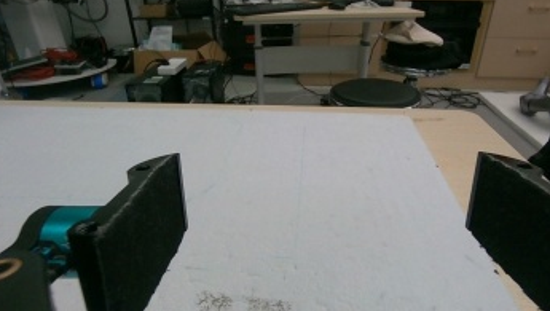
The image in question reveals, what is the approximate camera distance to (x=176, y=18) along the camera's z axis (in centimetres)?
287.0

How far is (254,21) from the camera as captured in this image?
1380 millimetres

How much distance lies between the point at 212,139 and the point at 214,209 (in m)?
0.126

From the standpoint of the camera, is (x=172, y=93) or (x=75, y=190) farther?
(x=172, y=93)

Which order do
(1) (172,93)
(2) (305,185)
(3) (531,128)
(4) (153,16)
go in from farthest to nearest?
(4) (153,16) → (3) (531,128) → (1) (172,93) → (2) (305,185)

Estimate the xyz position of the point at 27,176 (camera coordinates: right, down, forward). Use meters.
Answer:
(-0.223, 0.019, 0.320)

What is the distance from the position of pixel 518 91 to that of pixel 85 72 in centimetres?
317.9

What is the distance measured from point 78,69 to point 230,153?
108.34 inches

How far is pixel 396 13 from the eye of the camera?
1.415 metres

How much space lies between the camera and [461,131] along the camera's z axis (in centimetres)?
43.0

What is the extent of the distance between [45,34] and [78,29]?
551 mm

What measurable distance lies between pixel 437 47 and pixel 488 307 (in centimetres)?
148.0

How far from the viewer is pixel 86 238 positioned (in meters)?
0.062

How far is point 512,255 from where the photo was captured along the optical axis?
83 millimetres

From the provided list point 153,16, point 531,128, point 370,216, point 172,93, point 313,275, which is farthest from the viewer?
point 153,16

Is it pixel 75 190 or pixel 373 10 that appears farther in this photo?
pixel 373 10

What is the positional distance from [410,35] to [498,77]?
4.620 ft

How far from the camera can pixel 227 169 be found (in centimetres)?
32.3

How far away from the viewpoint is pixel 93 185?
303 mm

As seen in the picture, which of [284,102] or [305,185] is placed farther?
[284,102]

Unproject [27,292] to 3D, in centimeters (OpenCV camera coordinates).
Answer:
(-3.6, 2.0, 5.2)

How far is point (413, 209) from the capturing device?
264 millimetres

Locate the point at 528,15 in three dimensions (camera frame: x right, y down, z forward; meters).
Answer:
(1.666, -0.922, 2.188)
